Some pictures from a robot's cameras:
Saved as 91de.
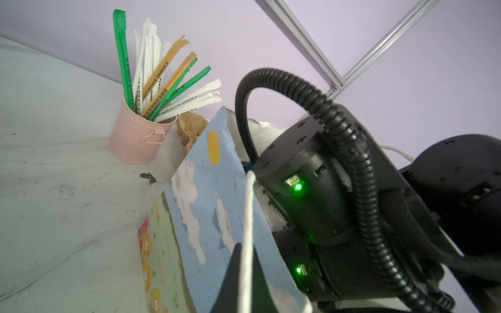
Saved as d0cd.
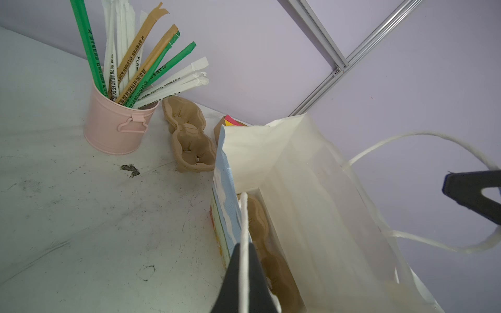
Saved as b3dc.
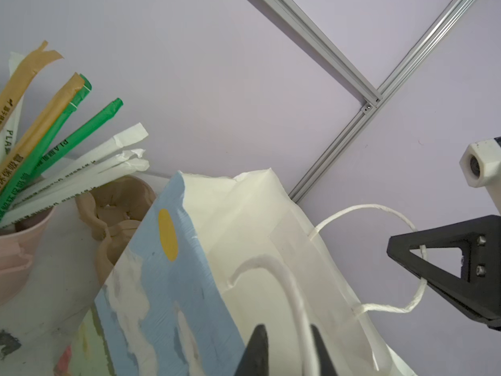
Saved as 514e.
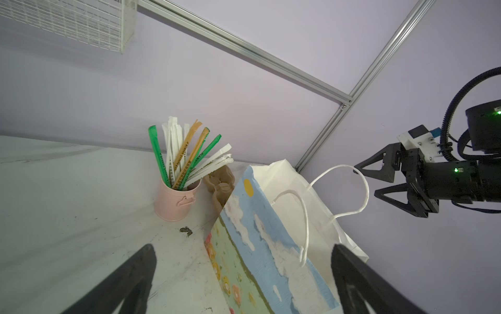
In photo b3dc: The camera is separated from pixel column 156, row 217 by 18.5 centimeters.
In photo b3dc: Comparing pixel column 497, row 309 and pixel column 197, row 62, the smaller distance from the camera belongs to pixel column 497, row 309.
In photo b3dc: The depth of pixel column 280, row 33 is 49.5 centimeters.
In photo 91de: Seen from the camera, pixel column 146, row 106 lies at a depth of 33.9 centimeters.
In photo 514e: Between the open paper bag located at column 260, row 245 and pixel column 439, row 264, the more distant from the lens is pixel column 439, row 264.
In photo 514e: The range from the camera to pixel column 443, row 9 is 55.7 centimeters.
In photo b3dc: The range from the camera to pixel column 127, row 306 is 20.6 centimeters.
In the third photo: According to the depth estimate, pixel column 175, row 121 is 55.2 centimeters from the camera.
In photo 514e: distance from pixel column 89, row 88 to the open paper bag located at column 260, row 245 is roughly 54.6 centimeters
